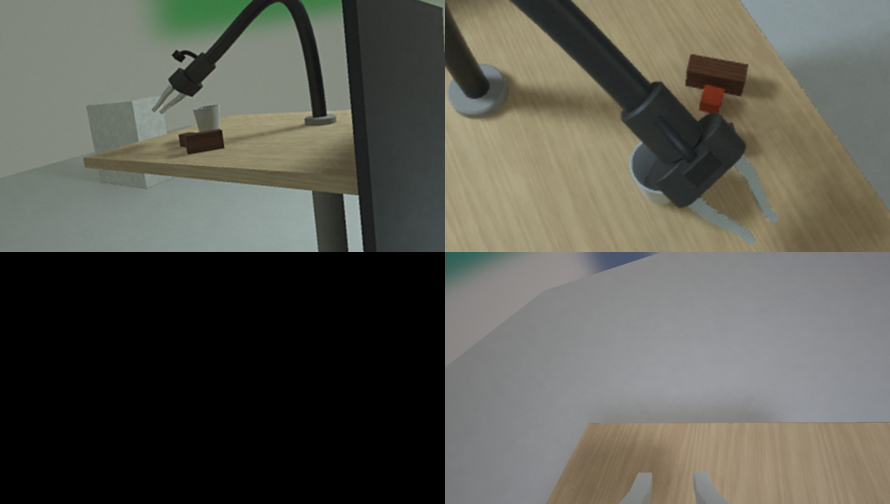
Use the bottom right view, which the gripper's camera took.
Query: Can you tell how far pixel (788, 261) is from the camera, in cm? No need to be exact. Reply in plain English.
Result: The range from the camera to pixel (788, 261) is 216 centimetres.
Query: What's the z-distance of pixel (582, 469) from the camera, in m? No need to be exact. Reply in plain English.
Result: Along the camera's viewing axis, pixel (582, 469) is 0.30 metres out.
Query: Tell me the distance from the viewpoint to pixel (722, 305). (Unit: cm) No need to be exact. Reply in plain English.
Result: From the viewpoint of this photo, pixel (722, 305) is 199 centimetres away.
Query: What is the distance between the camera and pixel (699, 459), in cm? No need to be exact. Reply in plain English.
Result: In this image, the depth of pixel (699, 459) is roughly 25 centimetres.
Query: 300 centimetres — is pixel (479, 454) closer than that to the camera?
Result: Yes.
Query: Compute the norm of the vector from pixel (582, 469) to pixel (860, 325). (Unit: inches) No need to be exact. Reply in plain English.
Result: Taking depth into account, pixel (582, 469) and pixel (860, 325) are 65 inches apart.
